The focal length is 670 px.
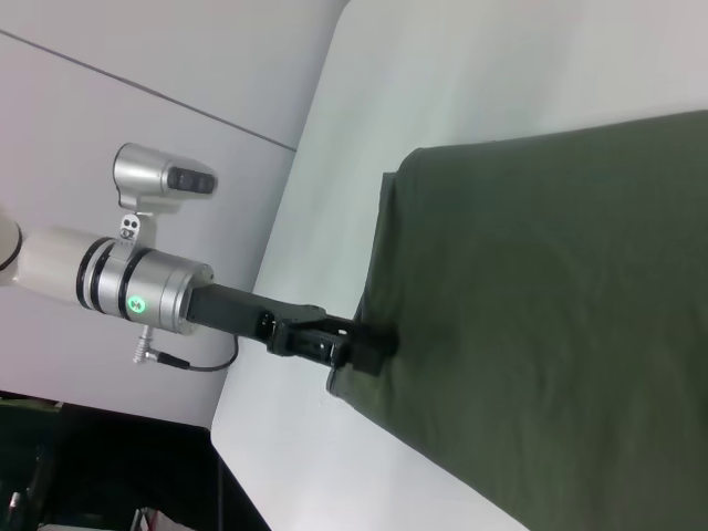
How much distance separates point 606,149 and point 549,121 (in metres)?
0.07

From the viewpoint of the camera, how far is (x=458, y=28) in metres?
0.59

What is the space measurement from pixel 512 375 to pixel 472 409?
0.129ft

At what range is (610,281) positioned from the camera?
1.181ft

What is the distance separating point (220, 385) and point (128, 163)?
1.647 feet

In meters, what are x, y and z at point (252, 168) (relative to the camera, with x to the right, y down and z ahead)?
(-0.148, -0.137, 0.921)

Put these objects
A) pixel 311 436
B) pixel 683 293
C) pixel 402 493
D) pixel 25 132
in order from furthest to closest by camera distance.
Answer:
pixel 25 132
pixel 311 436
pixel 402 493
pixel 683 293

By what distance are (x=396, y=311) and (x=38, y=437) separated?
1.25 meters

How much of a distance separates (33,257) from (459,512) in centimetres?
34.5

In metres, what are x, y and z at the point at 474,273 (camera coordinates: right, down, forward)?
(0.078, 0.004, 0.462)

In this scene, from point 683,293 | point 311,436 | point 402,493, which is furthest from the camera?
point 311,436

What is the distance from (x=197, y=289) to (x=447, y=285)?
0.18m

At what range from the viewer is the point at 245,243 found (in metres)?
0.93

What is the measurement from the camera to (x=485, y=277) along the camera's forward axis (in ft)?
1.48

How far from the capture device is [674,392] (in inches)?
12.07

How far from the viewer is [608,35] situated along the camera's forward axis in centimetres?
41.5

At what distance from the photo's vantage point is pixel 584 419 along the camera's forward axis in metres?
0.35

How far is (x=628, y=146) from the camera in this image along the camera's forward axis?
0.37m

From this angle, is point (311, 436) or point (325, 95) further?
point (325, 95)

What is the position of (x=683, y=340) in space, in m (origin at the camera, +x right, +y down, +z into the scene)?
(0.147, 0.033, 0.310)

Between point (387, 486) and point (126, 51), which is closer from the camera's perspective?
point (387, 486)

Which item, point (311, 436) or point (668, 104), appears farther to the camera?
point (311, 436)

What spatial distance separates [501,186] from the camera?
0.46 metres
